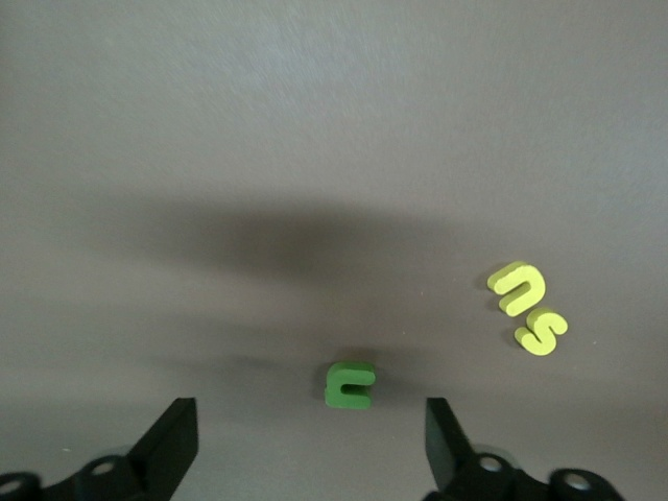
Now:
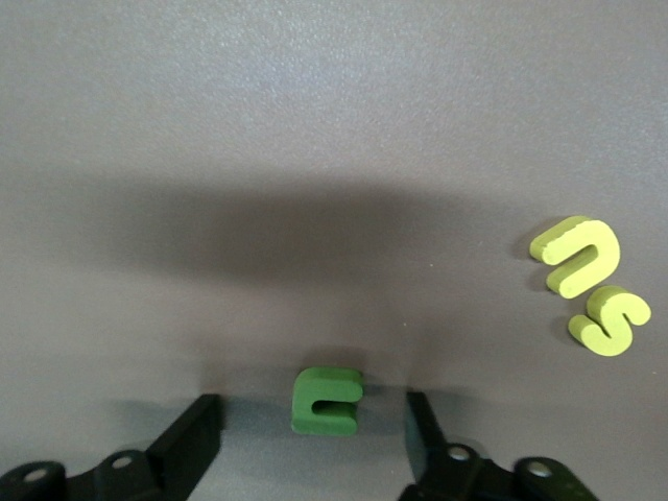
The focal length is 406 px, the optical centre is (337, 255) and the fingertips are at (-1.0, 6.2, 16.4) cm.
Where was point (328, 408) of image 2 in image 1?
[351, 389]
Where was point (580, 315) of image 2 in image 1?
[522, 327]
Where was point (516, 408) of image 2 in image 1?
[480, 393]
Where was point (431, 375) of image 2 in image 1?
[422, 369]
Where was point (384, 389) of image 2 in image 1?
[389, 376]
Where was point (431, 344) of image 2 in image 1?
[422, 347]
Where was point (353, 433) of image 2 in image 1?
[367, 407]
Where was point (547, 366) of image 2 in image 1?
[500, 362]
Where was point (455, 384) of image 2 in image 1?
[438, 376]
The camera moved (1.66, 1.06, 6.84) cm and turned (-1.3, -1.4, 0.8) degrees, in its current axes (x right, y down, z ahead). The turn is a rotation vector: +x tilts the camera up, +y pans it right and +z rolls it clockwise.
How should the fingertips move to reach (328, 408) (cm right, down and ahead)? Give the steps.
In image 1: (351, 389)
Lens distortion: small
Corrected for the turn = (351, 389) rotated by (1.3, 1.4, -0.8) degrees = (363, 379)
Parallax in x = 363 − 328 = 35 px
Pixels from centre = 363 − 337 = 26 px
Depth = (focal length × move right − pixels from centre × move ahead) / parallax = (406 × 1.66 − 26 × 6.84) / 35 = (673.96 − 177.84) / 35 = 496.12 / 35 = 14.2 cm
Right of the camera = (x − centre x) × depth / focal length = (328 − 337) × 14.2 / 406 = -0.3 cm
Down from the camera = (y − centre y) × depth / focal length = (408 − 255) × 14.2 / 406 = 5.4 cm
Offset = (right, down, depth) − fingertips = (-0.3, 5.4, 14.2) − (-1.0, 6.2, 16.4) = (0.7, -0.8, -2.2) cm
Between the fingers? maybe
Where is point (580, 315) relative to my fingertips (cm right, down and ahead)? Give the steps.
In image 1: (522, 327)
Lens distortion: small
Corrected for the turn = (522, 327) rotated by (1.3, 1.4, -0.8) degrees = (534, 316)
Parallax in x = 534 − 580 = -46 px
Pixels from centre = 534 − 337 = 197 px
Depth = (focal length × move right − pixels from centre × move ahead) / parallax = (406 × 1.66 − 197 × 6.84) / (-46) = (673.96 − 1347.48) / (-46) = -673.52 / (-46) = 14.6 cm
Right of the camera = (x − centre x) × depth / focal length = (580 − 337) × 14.6 / 406 = 8.7 cm
Down from the camera = (y − centre y) × depth / focal length = (315 − 255) × 14.6 / 406 = 2.2 cm
Offset = (right, down, depth) − fingertips = (8.7, 2.2, 14.6) − (-1.0, 6.2, 16.4) = (9.7, -4.0, -1.8) cm
Between the fingers? no
